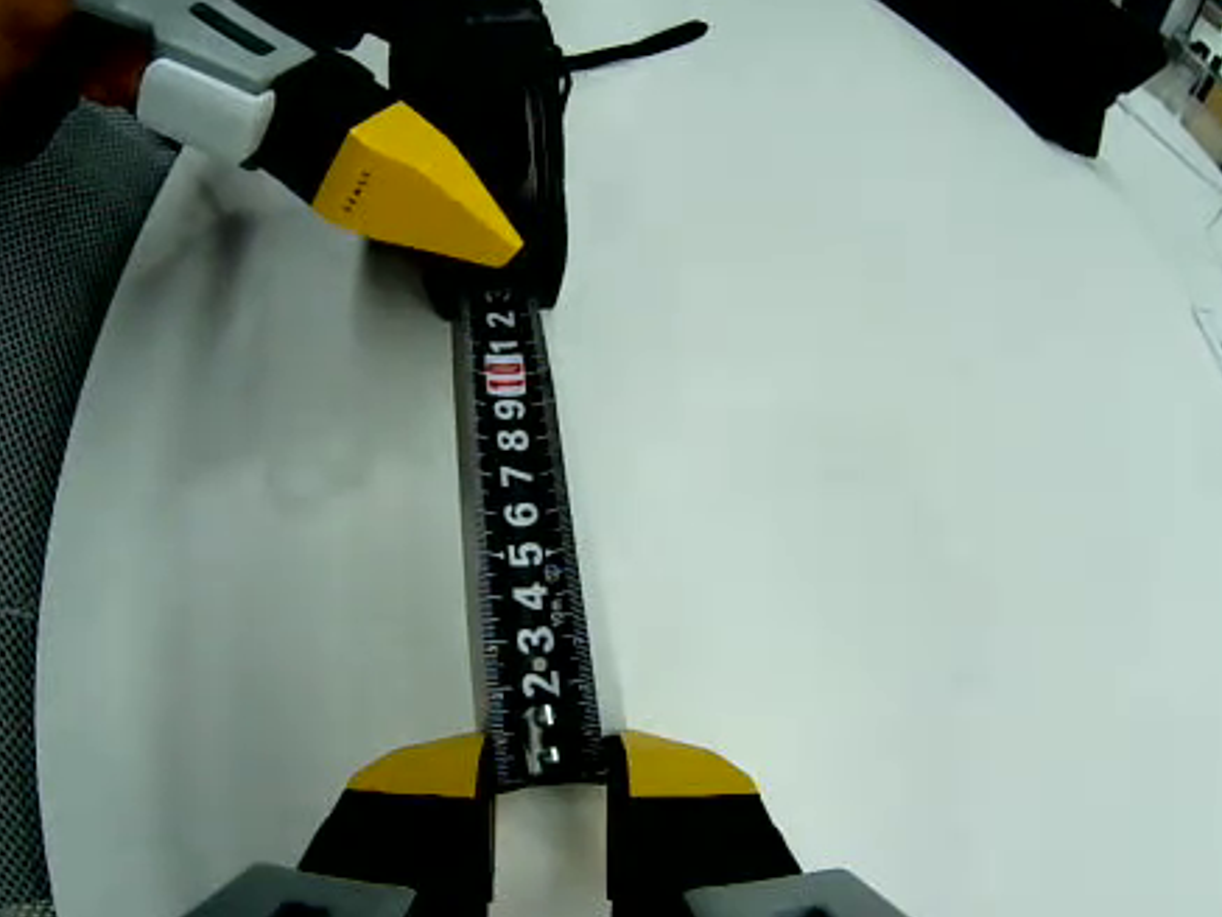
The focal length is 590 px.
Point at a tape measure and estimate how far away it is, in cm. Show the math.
Position in the image: (532, 638)
Opposite edges: (469, 543), (572, 531)
Size in the image = √((572 − 469)² + (543 − 531)²) = 104 px
Real size ≈ 2.2 cm
Depth = focal length × real size / size in the image = 590 × 2.2 / 104 = 12.5 cm
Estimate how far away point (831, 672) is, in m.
0.129
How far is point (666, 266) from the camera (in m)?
0.186
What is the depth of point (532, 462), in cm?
13.4
